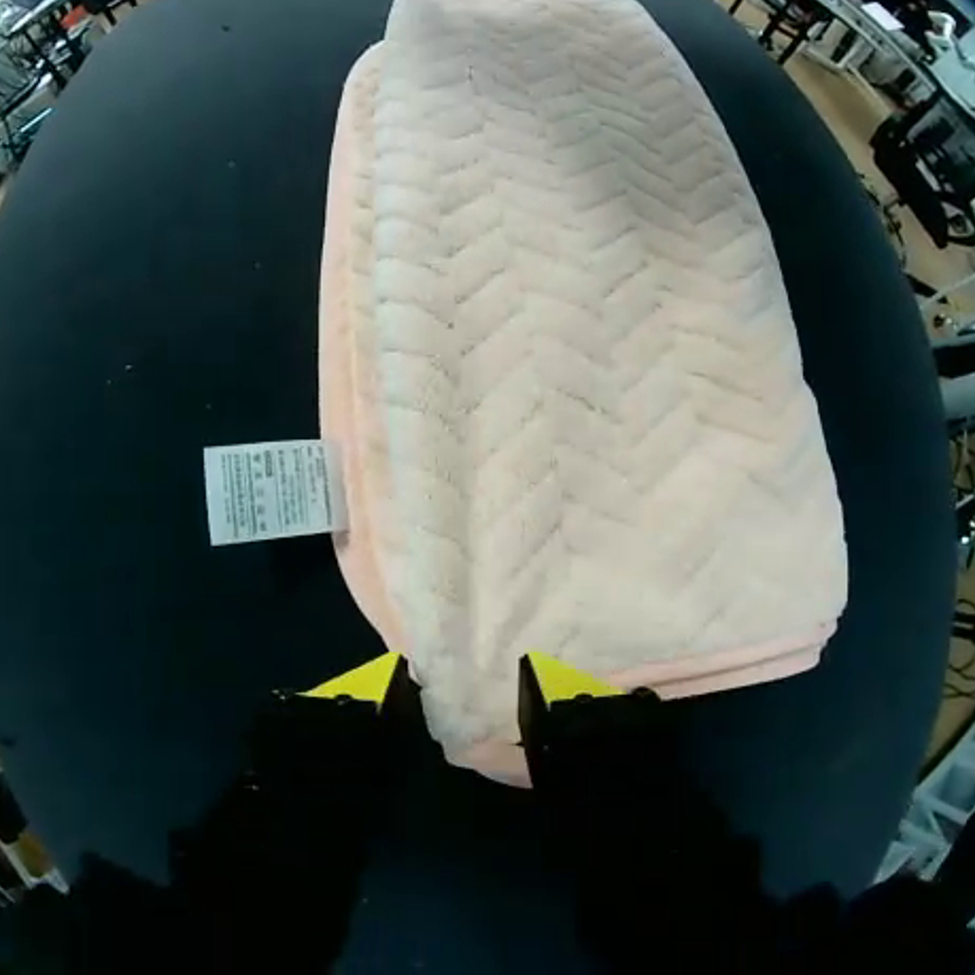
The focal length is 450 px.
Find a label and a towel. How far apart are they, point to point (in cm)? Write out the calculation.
Label: pixel (272, 493), depth ≈ 12.7 cm
Towel: pixel (578, 338), depth ≈ 12.9 cm
Offset in the image plane ≈ 10.4 cm
Depth offset = 12.9 − 12.7 = 0.2 cm
Total distance = √(offset in the image plane² + depth offset²) = √(10.4² + 0.2²) = 10.4 cm
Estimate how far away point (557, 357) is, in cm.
12.7
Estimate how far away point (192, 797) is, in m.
0.130
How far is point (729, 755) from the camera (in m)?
0.145
